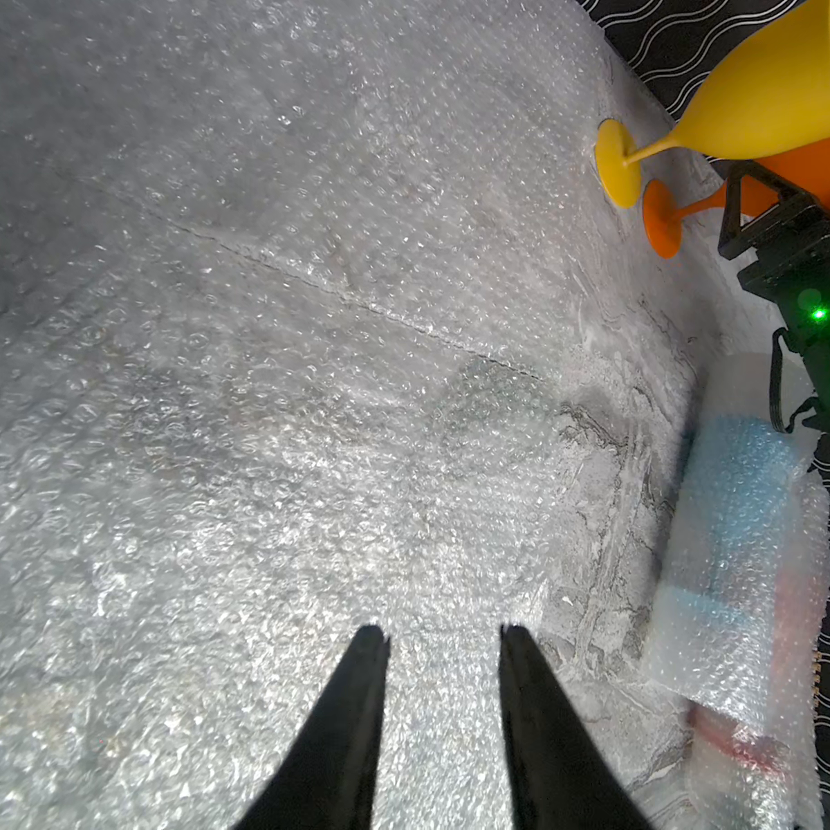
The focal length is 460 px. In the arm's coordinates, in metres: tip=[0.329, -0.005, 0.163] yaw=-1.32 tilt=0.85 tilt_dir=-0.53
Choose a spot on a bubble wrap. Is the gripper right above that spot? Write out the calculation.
Bubble wrap: at (252, 353)
Where the gripper would land: (240, 543)
Gap right in the image ≈ 0.001 m
Gap up in the image ≈ 0.083 m
Image right, in the arm's axes = (cos(yaw), sin(yaw)) = (cos(-1.32), sin(-1.32)) = (0.248, -0.969)
Image up, in the arm's axes = (-sin(yaw), cos(yaw)) = (0.969, 0.248)
Move = gap right × image right + gap up × image up = 0.001 × (0.248, -0.969) + 0.083 × (0.969, 0.248) = (0.081, 0.020) m
Target = tip + move = (0.329, -0.005) + (0.081, 0.020) = (0.410, 0.015) m
Length of the move = √(0.081² + 0.020²) = 0.083 m
Lined up (within 0.02 m)? 0.083 ≥ 0.02, so no
